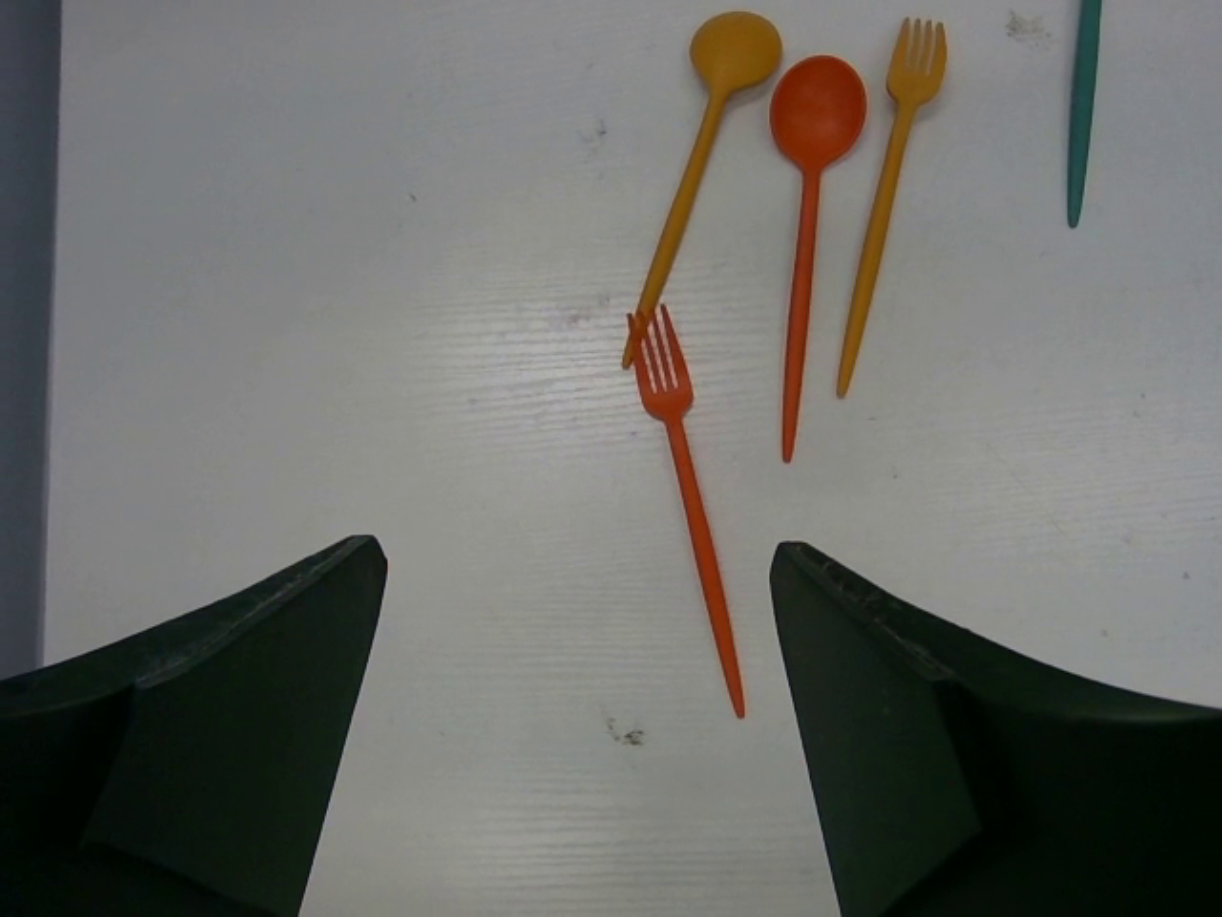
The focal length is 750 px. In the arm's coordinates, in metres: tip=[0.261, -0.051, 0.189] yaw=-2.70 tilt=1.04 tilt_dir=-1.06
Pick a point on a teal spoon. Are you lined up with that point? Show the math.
Teal spoon: pixel (1079, 170)
Spot straight below the gripper: (634, 572)
Gap right in the image: about 0.191 m
Gap up in the image: about 0.170 m
Image right, in the arm's axes = (cos(yaw), sin(yaw)) = (cos(-2.70), sin(-2.70)) = (-0.904, -0.427)
Image up, in the arm's axes = (-sin(yaw), cos(yaw)) = (0.427, -0.904)
Move = gap right * image right + gap up * image up = 0.191 * (-0.904, -0.427) + 0.170 * (0.427, -0.904) = (-0.100, -0.235) m
Goal = tip + move = (0.261, -0.051) + (-0.100, -0.235) = (0.161, -0.286) m
Distance to move = sqrt((-0.100)^2 + (-0.235)^2) = 0.255 m
Lined up (within 0.02 m)? 0.255 >= 0.02, so no
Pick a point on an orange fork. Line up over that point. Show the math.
Orange fork: pixel (663, 381)
Spot straight below the gripper: (634, 572)
Gap right in the image: about 0.013 m
Gap up in the image: about 0.082 m
Image right, in the arm's axes = (cos(yaw), sin(yaw)) = (cos(-2.70), sin(-2.70)) = (-0.904, -0.427)
Image up, in the arm's axes = (-sin(yaw), cos(yaw)) = (0.427, -0.904)
Move = gap right * image right + gap up * image up = 0.013 * (-0.904, -0.427) + 0.082 * (0.427, -0.904) = (0.023, -0.080) m
Goal = tip + move = (0.261, -0.051) + (0.023, -0.080) = (0.284, -0.131) m
Distance to move = sqrt(0.023^2 + (-0.080)^2) = 0.083 m
Already lined up (within 0.02 m)? 0.083 >= 0.02, so no
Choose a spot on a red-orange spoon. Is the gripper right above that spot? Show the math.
Red-orange spoon: pixel (821, 94)
Spot straight below the gripper: (634, 572)
Gap right in the image: about 0.082 m
Gap up in the image: about 0.204 m
Image right, in the arm's axes = (cos(yaw), sin(yaw)) = (cos(-2.70), sin(-2.70)) = (-0.904, -0.427)
Image up, in the arm's axes = (-sin(yaw), cos(yaw)) = (0.427, -0.904)
Move = gap right * image right + gap up * image up = 0.082 * (-0.904, -0.427) + 0.204 * (0.427, -0.904) = (0.013, -0.219) m
Goal = tip + move = (0.261, -0.051) + (0.013, -0.219) = (0.274, -0.270) m
Distance to move = sqrt(0.013^2 + (-0.219)^2) = 0.219 m
Lined up (within 0.02 m)? 0.219 >= 0.02, so no
